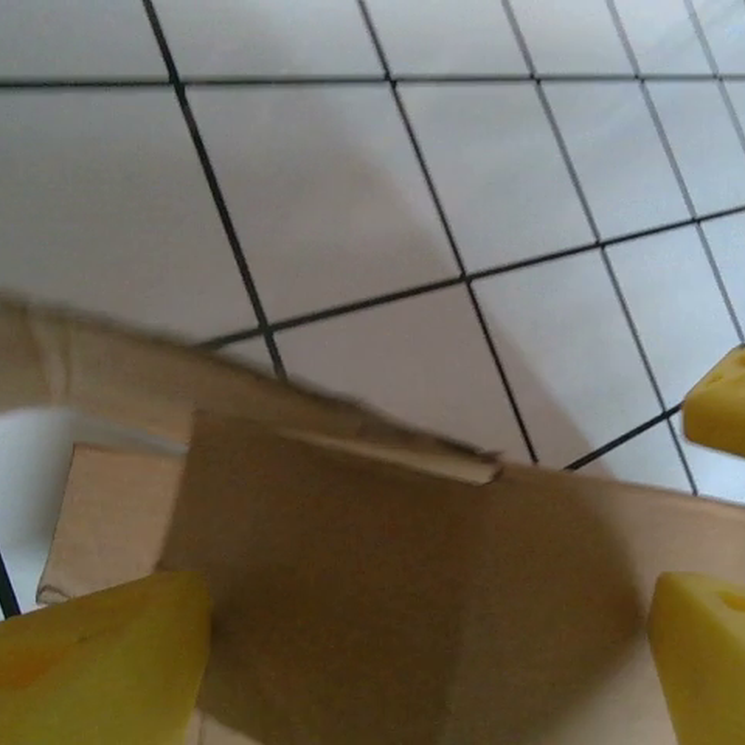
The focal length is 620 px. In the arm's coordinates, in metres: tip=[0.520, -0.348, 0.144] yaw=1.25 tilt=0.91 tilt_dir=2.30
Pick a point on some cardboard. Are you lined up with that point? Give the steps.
Cardboard: at (418, 590)
Where the gripper would land, going straight down: (426, 599)
Gap right in the image ≈ -0.006 m
Gap up in the image ≈ 0.001 m
Image right, in the arm's axes = (cos(yaw), sin(yaw)) = (cos(1.25), sin(1.25)) = (0.315, 0.949)
Image up, in the arm's axes = (-sin(yaw), cos(yaw)) = (-0.949, 0.315)
Move = gap right × image right + gap up × image up = -0.006 × (0.315, 0.949) + 0.001 × (-0.949, 0.315) = (-0.003, -0.005) m
Target = tip + move = (0.520, -0.348) + (-0.003, -0.005) = (0.517, -0.353) m
Length of the move = √((-0.003)² + (-0.005)²) = 0.006 m
Lined up (within 0.02 m)? 0.006 < 0.02, so yes
